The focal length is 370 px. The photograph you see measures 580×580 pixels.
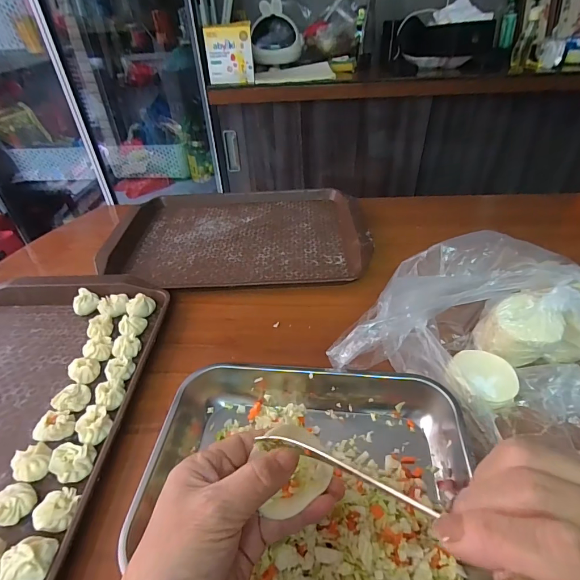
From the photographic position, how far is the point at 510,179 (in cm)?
146.2

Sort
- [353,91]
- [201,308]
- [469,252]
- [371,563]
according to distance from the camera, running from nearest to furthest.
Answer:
[371,563]
[469,252]
[201,308]
[353,91]

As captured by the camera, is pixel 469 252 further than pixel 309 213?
No

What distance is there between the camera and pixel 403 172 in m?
1.364

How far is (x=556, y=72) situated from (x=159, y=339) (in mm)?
1503

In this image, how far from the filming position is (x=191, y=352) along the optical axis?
0.436 m

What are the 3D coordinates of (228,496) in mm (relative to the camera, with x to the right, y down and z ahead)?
(-33, 112, 199)

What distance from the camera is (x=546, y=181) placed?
1.444m

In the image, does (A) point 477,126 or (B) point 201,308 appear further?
(A) point 477,126

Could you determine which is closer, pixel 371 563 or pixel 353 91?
pixel 371 563

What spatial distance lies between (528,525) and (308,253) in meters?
0.477

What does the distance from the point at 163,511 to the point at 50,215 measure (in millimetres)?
1995

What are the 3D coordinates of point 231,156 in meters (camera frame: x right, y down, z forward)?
(-0.217, -0.491, 1.357)

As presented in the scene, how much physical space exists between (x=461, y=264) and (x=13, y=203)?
179.9cm

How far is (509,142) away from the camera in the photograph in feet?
4.549

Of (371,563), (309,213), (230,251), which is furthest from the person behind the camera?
(309,213)

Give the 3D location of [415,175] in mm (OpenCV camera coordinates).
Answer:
(469, -430, 1376)

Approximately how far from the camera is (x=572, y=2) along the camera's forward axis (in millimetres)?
1362

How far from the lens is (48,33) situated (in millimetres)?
1149

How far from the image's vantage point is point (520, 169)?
1438 mm

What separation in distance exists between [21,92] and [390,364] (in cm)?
202.7

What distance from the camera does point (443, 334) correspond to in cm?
43.1

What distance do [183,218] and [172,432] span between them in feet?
1.538
